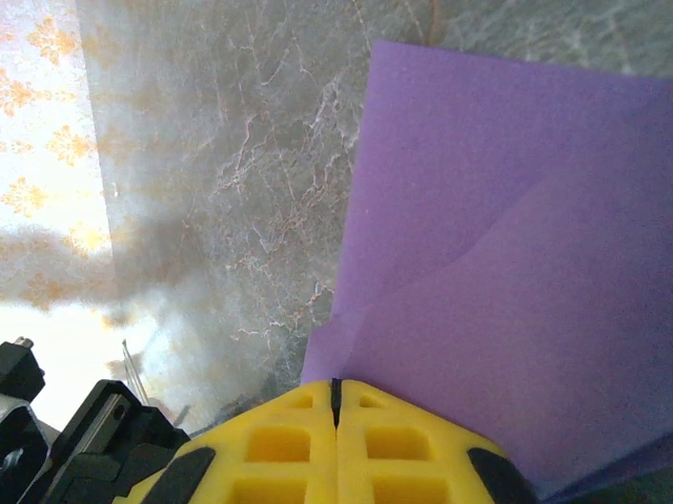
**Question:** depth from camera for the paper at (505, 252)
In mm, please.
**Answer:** 58

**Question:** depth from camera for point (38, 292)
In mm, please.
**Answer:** 607

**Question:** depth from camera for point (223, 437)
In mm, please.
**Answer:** 67

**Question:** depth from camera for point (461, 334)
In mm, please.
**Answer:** 67

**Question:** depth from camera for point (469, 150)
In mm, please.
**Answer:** 61

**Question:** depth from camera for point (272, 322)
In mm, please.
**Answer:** 137

